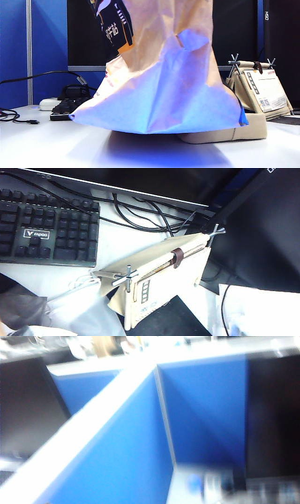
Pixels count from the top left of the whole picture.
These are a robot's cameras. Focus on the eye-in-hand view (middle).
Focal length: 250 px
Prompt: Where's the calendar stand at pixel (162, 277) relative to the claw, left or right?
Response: right

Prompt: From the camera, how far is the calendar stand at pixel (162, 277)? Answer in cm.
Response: 43.8 cm

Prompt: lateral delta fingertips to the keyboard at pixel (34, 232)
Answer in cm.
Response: left: 22.1 cm

